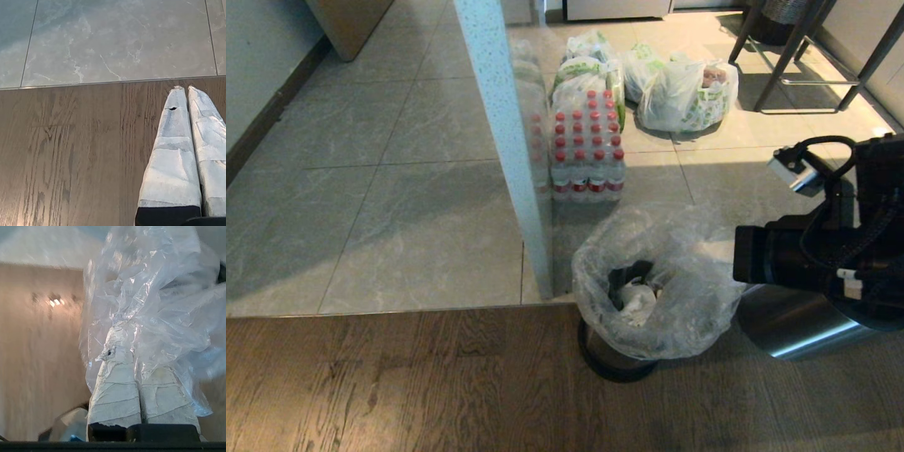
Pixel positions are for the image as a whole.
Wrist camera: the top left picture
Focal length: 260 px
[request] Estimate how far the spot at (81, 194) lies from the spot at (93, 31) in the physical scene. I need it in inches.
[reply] 20.9 inches.
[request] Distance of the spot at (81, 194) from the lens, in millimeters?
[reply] 688 millimeters.
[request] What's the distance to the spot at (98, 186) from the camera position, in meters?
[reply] 0.687 meters.
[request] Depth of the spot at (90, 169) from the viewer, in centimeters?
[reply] 70.9 centimeters.
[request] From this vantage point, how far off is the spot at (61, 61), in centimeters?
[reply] 86.6 centimeters.
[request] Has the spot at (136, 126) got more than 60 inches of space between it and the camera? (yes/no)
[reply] No.
